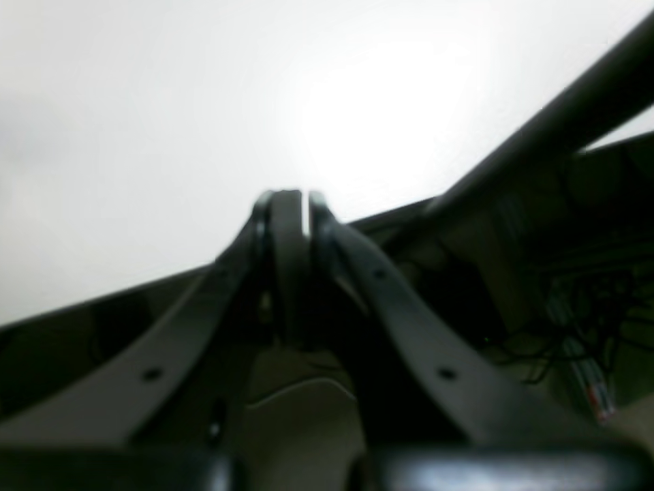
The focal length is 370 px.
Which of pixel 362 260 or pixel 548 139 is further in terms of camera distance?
pixel 548 139

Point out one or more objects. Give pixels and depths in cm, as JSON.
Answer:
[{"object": "dark bar", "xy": [582, 101], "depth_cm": 11.2}]

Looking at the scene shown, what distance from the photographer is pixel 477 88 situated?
256 millimetres

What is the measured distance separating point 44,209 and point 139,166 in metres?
0.06

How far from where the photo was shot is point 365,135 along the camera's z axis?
9.27 inches

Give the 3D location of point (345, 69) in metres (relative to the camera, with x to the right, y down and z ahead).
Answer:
(0.012, -0.115, 0.244)

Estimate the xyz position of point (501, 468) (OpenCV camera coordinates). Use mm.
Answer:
(18, 23, 39)

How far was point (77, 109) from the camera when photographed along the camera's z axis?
0.21 m

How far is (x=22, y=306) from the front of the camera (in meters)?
0.19

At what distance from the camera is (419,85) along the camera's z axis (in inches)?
9.82

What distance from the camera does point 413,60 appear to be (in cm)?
25.3

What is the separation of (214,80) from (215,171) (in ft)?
0.20

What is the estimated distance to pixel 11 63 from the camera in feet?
0.70

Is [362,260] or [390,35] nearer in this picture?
[362,260]

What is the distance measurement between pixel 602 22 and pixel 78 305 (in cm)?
40.3

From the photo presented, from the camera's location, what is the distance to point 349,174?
22.8 cm

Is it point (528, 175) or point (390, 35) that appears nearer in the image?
point (528, 175)

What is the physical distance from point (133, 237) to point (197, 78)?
0.11 metres
